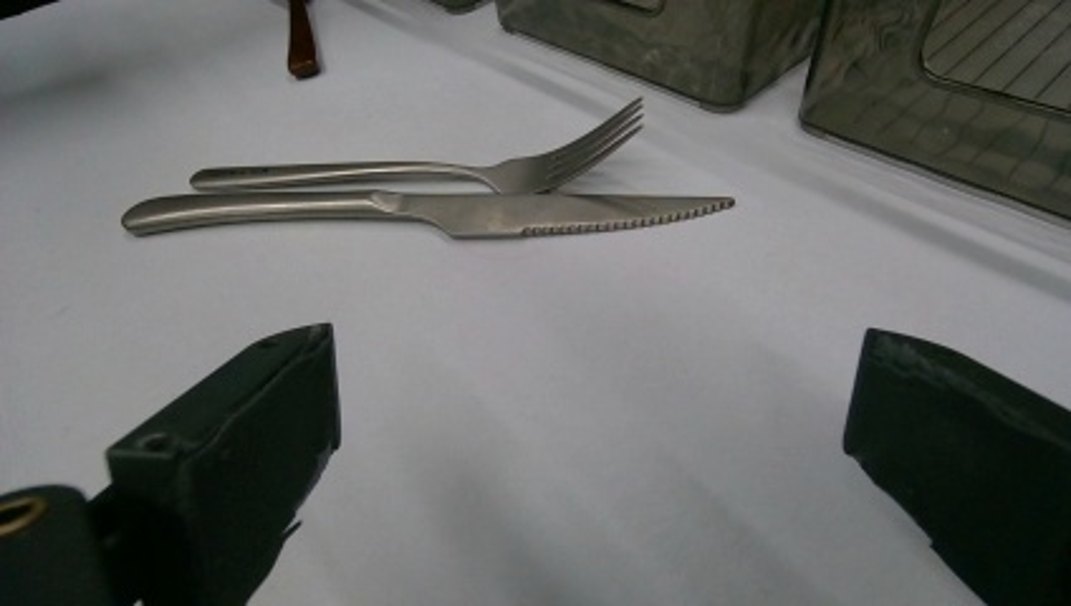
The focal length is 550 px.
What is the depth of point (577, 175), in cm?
19.9
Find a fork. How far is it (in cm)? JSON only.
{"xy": [526, 175], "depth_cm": 20.3}
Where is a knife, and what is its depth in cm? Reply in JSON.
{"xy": [471, 215], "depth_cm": 19.3}
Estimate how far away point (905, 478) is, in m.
0.078
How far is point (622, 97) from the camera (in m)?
0.235
